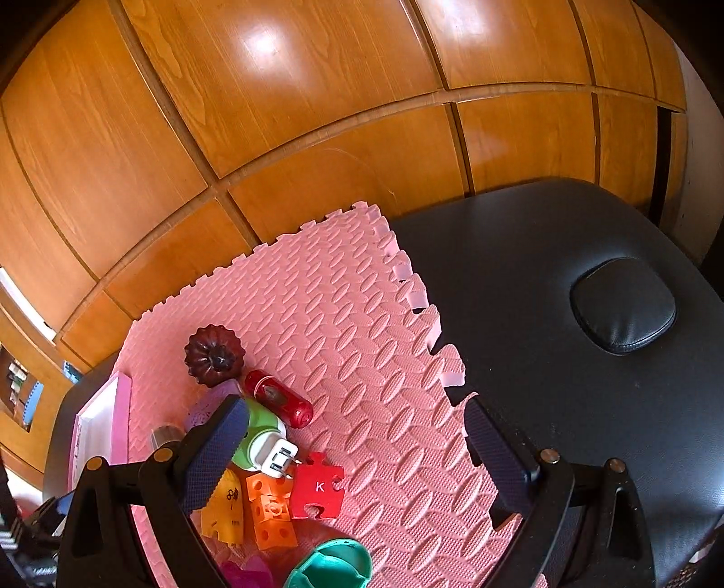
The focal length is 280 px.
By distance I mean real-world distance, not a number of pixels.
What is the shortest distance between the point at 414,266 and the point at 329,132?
239mm

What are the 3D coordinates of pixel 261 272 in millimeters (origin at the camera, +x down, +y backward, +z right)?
(-61, -385, -138)

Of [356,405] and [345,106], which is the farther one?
[345,106]

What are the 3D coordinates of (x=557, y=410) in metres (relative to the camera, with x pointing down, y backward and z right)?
(0.072, -0.161, 0.152)

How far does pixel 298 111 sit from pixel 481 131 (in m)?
0.290

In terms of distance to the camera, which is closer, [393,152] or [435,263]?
[435,263]

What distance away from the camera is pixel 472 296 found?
25.1cm

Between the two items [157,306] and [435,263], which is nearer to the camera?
[435,263]

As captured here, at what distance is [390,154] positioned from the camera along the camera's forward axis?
0.377 meters

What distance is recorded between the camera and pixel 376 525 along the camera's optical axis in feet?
0.452

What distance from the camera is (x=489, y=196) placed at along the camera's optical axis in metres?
0.373

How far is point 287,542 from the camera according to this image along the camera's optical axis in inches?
5.07

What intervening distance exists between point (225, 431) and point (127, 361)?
489mm

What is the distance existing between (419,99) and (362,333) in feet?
1.174

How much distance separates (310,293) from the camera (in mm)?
312

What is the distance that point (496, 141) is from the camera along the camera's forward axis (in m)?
0.362

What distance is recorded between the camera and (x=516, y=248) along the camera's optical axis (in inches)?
11.08

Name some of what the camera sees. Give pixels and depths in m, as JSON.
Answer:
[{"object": "orange holed block", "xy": [272, 510], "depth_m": 0.145}, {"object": "red cylinder", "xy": [278, 397], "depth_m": 0.204}, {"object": "dark fluted knob", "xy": [211, 355], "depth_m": 0.221}]
